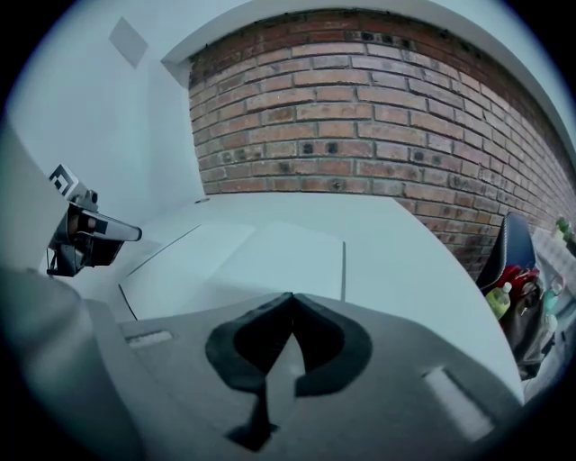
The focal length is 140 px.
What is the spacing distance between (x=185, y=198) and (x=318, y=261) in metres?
0.642

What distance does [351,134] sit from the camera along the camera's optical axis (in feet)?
1.159

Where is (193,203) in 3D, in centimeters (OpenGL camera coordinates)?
(-40.1, 10.0, -48.9)

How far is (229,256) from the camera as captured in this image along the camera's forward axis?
18.7 cm

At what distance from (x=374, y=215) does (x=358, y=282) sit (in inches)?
8.20

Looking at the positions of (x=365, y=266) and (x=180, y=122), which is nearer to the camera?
(x=365, y=266)

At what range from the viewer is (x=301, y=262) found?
0.170 metres

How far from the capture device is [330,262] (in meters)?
0.166

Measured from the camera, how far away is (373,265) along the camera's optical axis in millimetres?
157

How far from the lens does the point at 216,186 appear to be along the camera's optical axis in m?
0.571

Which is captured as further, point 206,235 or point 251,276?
point 206,235

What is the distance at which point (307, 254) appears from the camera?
0.182 metres

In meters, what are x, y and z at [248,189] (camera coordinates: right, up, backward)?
(-0.170, 0.159, -0.536)

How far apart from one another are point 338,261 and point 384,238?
11.0 centimetres

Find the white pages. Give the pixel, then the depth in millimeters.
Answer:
[261,257], 183 millimeters

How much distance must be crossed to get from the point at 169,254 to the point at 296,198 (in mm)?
355

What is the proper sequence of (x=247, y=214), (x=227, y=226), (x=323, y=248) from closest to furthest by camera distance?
(x=323, y=248), (x=227, y=226), (x=247, y=214)

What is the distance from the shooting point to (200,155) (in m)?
0.514
